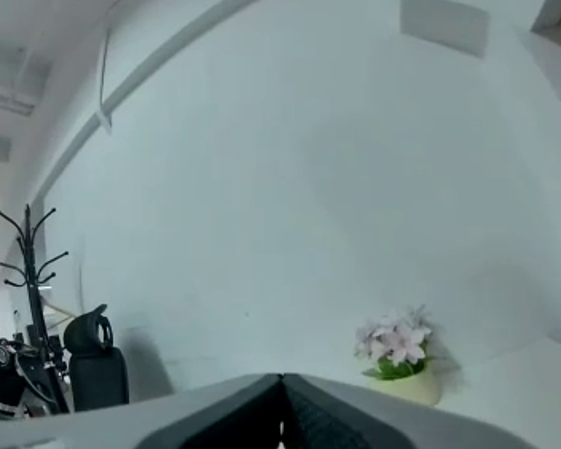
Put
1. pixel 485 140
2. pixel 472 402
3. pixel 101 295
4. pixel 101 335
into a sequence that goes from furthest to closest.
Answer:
pixel 101 295 > pixel 101 335 > pixel 485 140 > pixel 472 402

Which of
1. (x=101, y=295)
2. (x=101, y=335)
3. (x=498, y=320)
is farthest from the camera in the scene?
(x=101, y=295)

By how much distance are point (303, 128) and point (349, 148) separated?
15.1cm

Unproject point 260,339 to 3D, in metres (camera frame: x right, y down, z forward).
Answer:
(-0.059, 0.336, 0.653)

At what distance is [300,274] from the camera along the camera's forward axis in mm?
631

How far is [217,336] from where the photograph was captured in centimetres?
71.1

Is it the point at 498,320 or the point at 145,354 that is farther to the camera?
the point at 145,354

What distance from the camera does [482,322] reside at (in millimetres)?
440

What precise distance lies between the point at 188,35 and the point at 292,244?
104.8 cm

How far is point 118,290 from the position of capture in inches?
37.05

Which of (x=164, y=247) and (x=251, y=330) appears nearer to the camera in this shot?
(x=251, y=330)

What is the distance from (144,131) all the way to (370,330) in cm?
114.8

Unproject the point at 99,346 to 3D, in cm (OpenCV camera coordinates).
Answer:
(-61.7, 39.7, 64.0)

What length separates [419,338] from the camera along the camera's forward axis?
1.183ft

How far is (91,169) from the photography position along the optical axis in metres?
1.148

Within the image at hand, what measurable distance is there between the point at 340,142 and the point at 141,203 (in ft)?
2.624

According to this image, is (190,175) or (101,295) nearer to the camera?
(190,175)

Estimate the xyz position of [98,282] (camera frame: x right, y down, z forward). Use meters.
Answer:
(-0.921, 0.273, 1.023)

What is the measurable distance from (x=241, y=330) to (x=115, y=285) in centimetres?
69.5

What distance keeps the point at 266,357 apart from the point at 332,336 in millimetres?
210

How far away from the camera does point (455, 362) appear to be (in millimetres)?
447

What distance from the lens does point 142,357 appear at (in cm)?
84.8

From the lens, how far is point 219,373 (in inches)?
27.29
